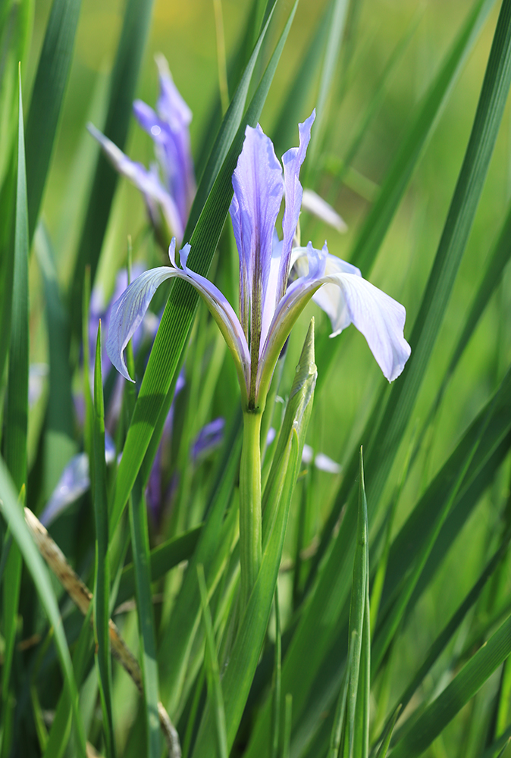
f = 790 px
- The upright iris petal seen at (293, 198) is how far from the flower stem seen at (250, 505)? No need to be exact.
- 3 in
